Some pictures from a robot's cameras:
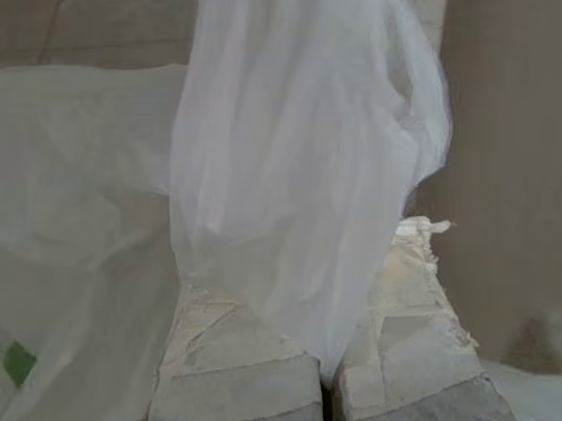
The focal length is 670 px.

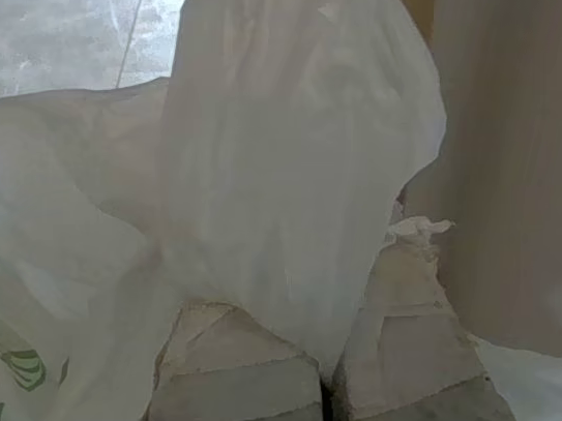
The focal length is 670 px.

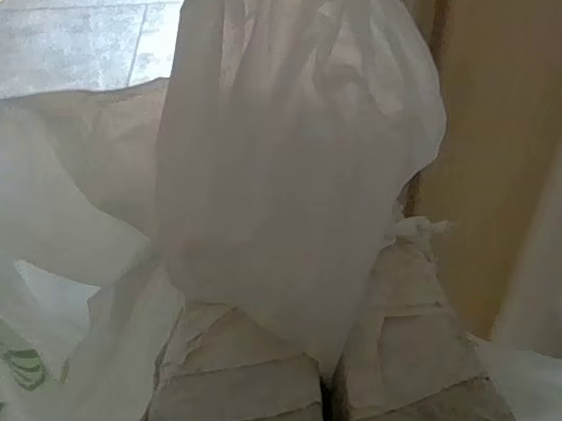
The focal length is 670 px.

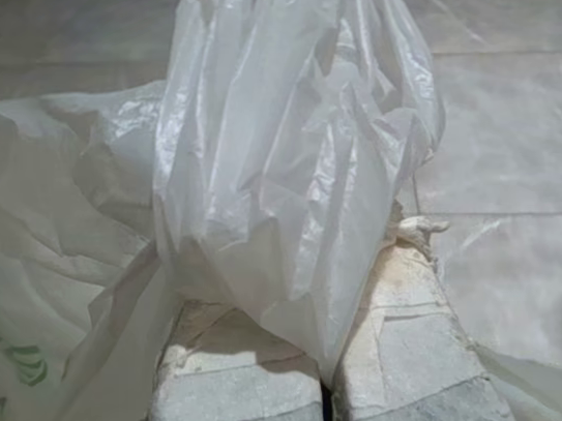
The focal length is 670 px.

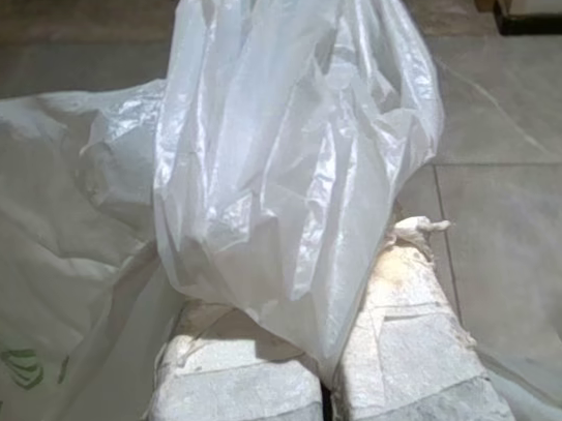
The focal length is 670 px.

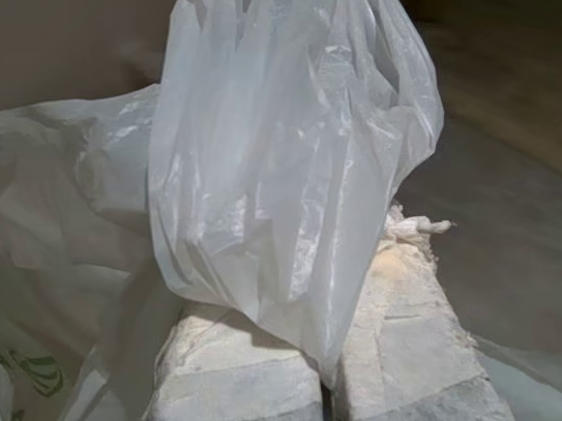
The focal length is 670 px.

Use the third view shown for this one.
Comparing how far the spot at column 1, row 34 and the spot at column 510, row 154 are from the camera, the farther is the spot at column 1, row 34.
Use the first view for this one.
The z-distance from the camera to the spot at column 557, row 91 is 47.4 centimeters.
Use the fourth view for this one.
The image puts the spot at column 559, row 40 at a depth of 134.5 centimeters.
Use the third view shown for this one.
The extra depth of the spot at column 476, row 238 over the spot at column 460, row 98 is 8.4 centimeters.
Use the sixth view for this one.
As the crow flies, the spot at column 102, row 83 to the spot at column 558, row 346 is 80.3 centimeters.
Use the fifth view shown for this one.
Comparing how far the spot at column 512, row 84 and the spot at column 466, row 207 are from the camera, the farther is the spot at column 512, row 84.
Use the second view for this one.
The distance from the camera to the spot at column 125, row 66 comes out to 135.2 centimeters.
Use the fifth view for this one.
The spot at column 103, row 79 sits 131.5 centimeters from the camera.
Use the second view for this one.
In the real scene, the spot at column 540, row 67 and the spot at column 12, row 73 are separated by 114.0 centimeters, point to point.
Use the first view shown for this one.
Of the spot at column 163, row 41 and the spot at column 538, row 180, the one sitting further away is the spot at column 163, row 41.
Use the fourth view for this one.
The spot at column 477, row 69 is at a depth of 129.4 centimeters.
